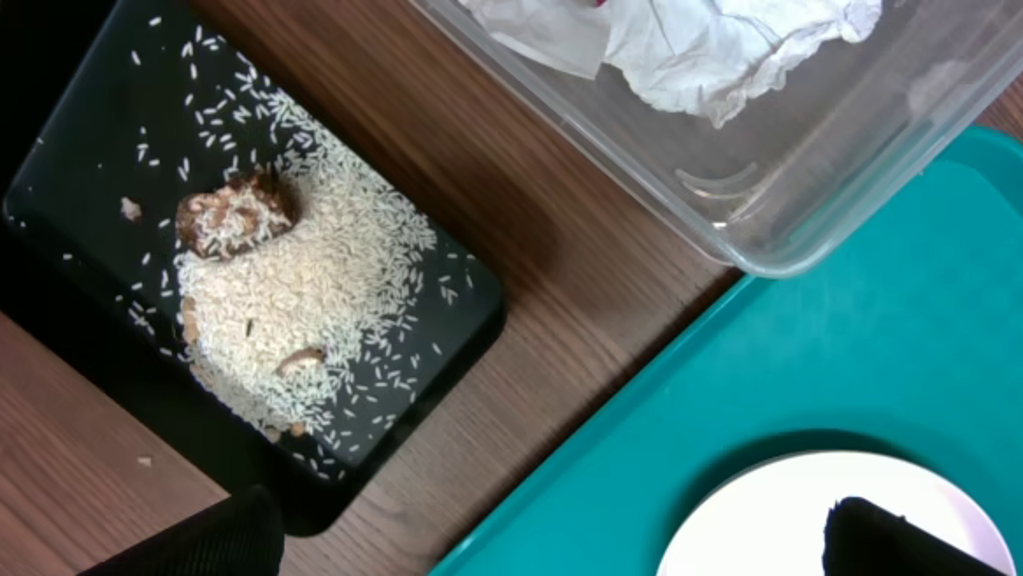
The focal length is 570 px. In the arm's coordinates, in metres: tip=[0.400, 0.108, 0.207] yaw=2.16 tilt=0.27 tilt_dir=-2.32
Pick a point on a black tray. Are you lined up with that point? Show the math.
Black tray: pixel (69, 137)
Spot straight below the gripper: (579, 303)
Error right in the image ≈ -0.282 m
Error up in the image ≈ 0.086 m
Image right, in the arm's axes = (cos(yaw), sin(yaw)) = (cos(2.16), sin(2.16)) = (-0.556, 0.831)
Image up, in the arm's axes = (-sin(yaw), cos(yaw)) = (-0.831, -0.556)
Move = error right × image right + error up × image up = -0.282 × (-0.556, 0.831) + 0.086 × (-0.831, -0.556) = (0.085, -0.282) m
Goal = tip + move = (0.400, 0.108) + (0.085, -0.282) = (0.485, -0.174) m
Length of the move = √(0.085² + (-0.282)²) = 0.295 m
Lined up (within 0.02 m)? 0.295 ≥ 0.02, so no
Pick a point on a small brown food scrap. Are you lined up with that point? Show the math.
Small brown food scrap: pixel (232, 218)
Spot straight below the gripper: (579, 303)
Error right in the image ≈ -0.174 m
Error up in the image ≈ 0.043 m
Image right, in the arm's axes = (cos(yaw), sin(yaw)) = (cos(2.16), sin(2.16)) = (-0.556, 0.831)
Image up, in the arm's axes = (-sin(yaw), cos(yaw)) = (-0.831, -0.556)
Move = error right × image right + error up × image up = -0.174 × (-0.556, 0.831) + 0.043 × (-0.831, -0.556) = (0.061, -0.169) m
Goal = tip + move = (0.400, 0.108) + (0.061, -0.169) = (0.461, -0.061) m
Length of the move = √(0.061² + (-0.169)²) = 0.180 m
Lined up (within 0.02 m)? 0.180 ≥ 0.02, so no
